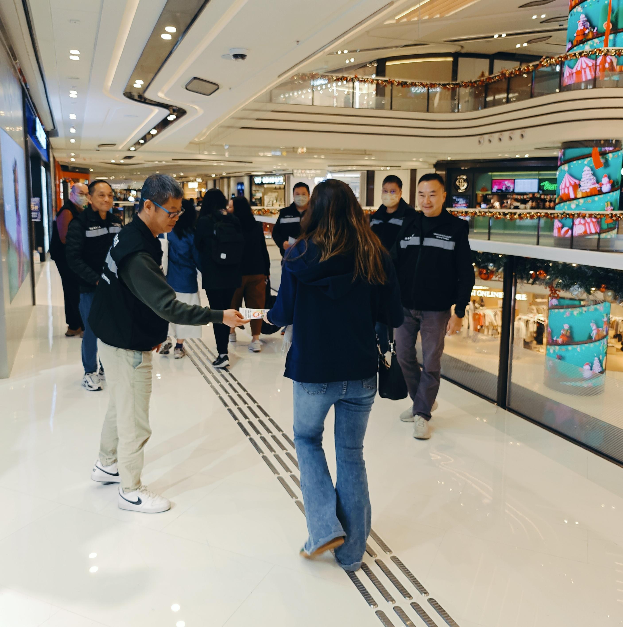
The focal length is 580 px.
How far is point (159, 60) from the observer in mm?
7633

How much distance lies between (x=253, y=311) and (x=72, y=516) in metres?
1.28

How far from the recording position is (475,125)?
19031 millimetres

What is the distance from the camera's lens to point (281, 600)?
208 cm

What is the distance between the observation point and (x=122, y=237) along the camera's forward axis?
2.43 metres

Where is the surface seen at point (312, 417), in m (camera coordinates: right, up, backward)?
(0.01, -0.39, -2.18)

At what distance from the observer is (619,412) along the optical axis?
11.1ft

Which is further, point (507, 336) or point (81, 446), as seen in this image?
point (507, 336)

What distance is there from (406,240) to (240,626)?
2.44 metres

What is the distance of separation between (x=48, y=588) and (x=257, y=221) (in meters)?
4.13

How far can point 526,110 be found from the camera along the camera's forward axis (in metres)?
16.8

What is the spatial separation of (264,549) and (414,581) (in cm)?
62

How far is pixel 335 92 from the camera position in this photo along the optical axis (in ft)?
58.7

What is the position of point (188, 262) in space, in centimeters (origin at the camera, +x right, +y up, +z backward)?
(-115, 47, -535)

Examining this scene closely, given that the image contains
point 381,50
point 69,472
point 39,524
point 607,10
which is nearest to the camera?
point 39,524

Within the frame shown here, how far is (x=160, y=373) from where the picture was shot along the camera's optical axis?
16.5ft

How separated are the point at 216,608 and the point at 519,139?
58.1 feet

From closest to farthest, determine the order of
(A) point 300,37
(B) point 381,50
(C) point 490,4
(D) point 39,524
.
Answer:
(D) point 39,524, (A) point 300,37, (C) point 490,4, (B) point 381,50

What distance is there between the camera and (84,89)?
30.0ft

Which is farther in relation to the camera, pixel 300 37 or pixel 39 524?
pixel 300 37

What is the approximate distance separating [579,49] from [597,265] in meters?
13.3

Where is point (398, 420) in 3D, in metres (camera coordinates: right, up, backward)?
(0.59, -0.73, -3.93)

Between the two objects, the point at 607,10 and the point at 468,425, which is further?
the point at 607,10
